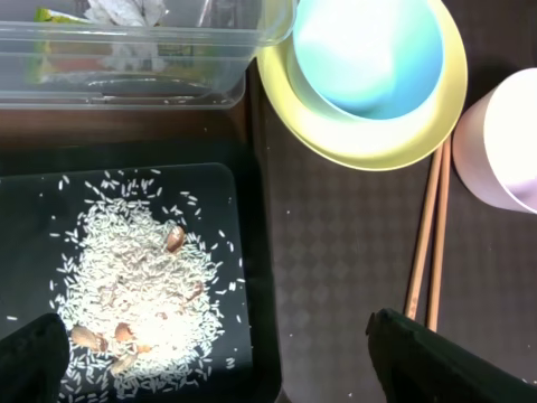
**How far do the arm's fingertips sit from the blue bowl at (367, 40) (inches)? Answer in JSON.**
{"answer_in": 12.3}

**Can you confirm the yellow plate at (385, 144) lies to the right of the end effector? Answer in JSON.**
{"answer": true}

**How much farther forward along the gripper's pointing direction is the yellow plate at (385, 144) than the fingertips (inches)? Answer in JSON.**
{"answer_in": 8.8}

